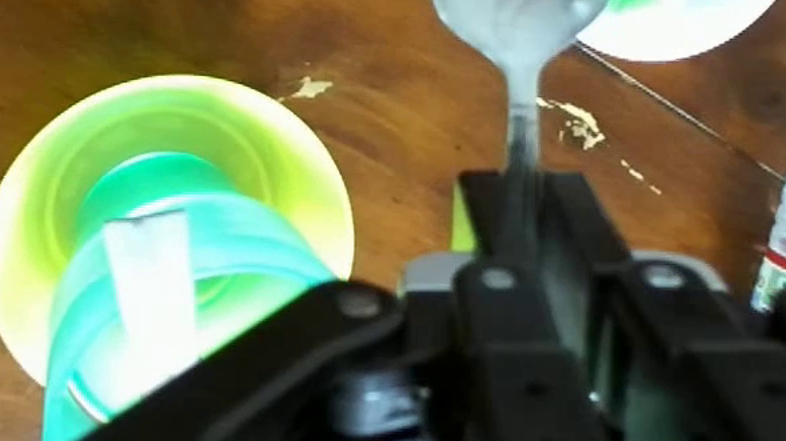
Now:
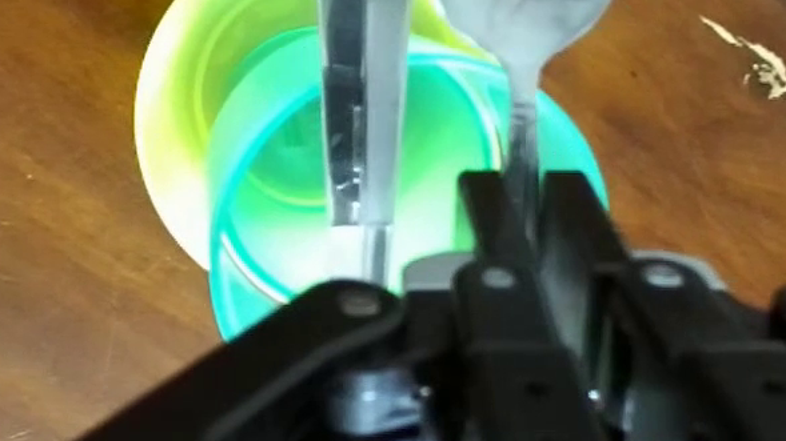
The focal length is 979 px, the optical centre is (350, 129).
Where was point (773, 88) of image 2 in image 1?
[586, 140]
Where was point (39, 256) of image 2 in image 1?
out of view
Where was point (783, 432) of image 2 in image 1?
on the gripper
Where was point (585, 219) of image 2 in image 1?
on the gripper
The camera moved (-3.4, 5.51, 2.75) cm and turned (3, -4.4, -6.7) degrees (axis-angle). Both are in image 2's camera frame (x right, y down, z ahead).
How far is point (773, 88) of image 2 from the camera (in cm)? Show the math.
Match in image 1: (586, 140)
Lens distortion: small
Corrected for the turn = (586, 140) rotated by (-3, 4.4, 6.7) degrees = (662, 225)
Parallax in y = 225 − 88 = 137 px
Pixels from centre = 225 − 129 = 96 px
Depth = (focal length × move down − pixels from centre × move ahead) ÷ parallax = (979 × 5.51 − 96 × 2.75) ÷ 137 = (5394.29 − 264) ÷ 137 = 5130.29 ÷ 137 = 37.4 cm
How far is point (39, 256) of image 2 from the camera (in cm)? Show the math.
Match in image 1: out of view, so can't triangulate
Depth by eye ≈ 33.3 cm
